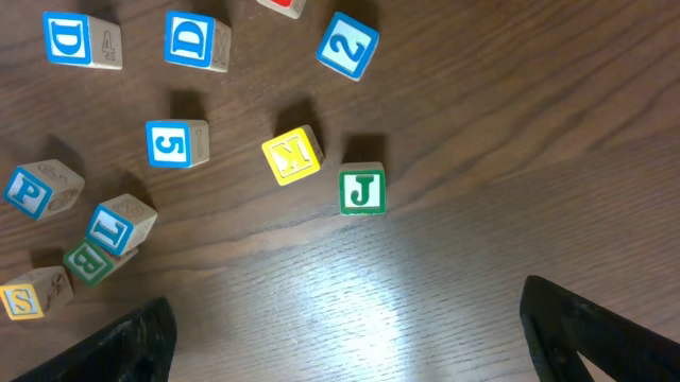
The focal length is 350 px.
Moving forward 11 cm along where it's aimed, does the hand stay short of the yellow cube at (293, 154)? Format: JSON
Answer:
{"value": true}
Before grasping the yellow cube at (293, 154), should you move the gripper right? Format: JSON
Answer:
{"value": false}
